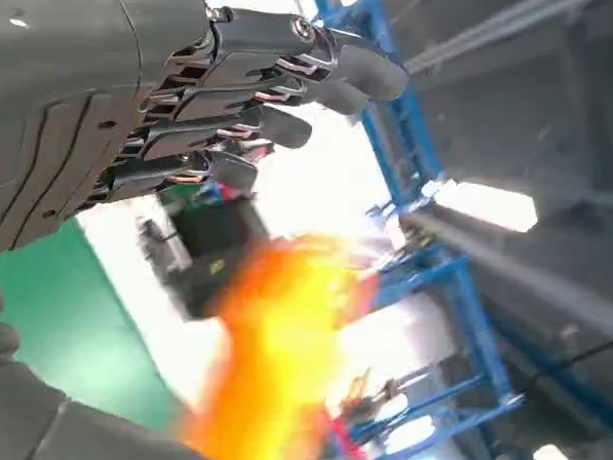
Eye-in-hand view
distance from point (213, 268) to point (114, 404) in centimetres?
About 55.2 cm apart.
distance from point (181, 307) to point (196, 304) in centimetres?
About 3.8 cm apart.
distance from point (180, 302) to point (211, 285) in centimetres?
About 8.6 cm apart.
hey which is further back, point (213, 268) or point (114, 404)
Point (213, 268) is the farther one.
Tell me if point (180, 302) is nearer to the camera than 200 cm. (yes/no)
yes
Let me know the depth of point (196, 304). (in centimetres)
Estimated at 110.1 cm.
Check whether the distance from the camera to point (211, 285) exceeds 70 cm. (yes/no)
yes
